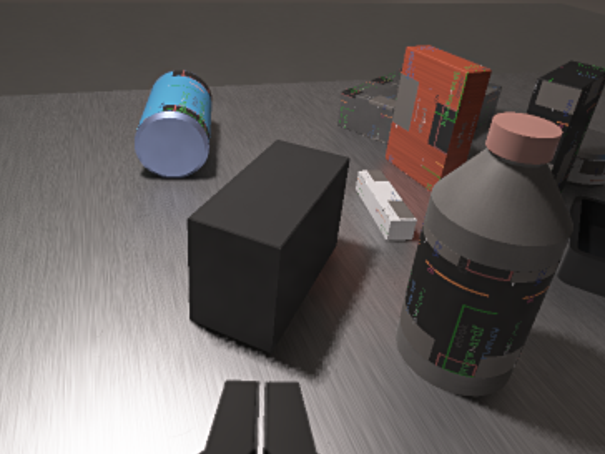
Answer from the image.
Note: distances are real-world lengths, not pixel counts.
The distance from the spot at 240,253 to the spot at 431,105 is 26.6 centimetres.
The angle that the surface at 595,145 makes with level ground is 0 degrees.
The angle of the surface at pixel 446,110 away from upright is 0 degrees.
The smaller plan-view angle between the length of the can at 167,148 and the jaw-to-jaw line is 85 degrees.
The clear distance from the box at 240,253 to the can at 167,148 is 9.0 centimetres.
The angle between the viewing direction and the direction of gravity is 56 degrees.
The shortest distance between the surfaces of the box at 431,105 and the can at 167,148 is 18.1 centimetres.
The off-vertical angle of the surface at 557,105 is 0 degrees.
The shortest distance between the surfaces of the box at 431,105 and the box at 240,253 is 13.3 centimetres.
